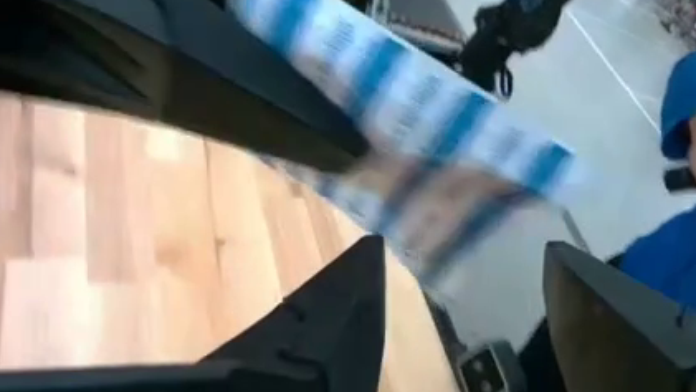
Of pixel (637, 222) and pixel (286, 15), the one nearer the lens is pixel (286, 15).
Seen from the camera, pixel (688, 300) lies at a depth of 62.0 cm.
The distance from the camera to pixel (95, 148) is 44.9 cm.
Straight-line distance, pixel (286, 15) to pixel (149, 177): 39.1 cm.
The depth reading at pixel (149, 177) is 45.5 cm.
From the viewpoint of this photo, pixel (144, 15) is 8.3 cm away.
